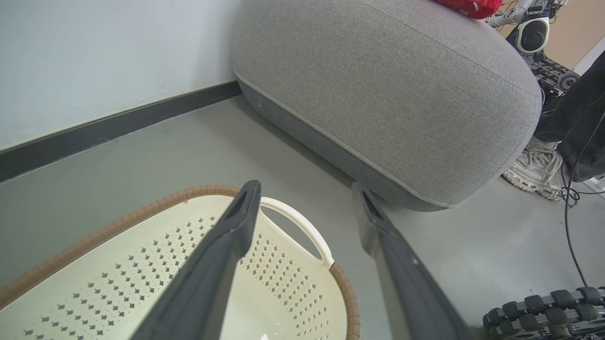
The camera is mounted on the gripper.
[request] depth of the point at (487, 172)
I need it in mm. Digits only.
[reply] 345
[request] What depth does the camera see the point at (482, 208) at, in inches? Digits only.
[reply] 25.0
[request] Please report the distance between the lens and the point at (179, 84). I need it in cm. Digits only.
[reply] 47.2
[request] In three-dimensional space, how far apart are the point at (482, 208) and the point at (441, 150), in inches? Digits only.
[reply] 17.0
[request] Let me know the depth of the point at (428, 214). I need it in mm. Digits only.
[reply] 552
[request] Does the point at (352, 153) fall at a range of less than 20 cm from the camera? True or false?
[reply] False
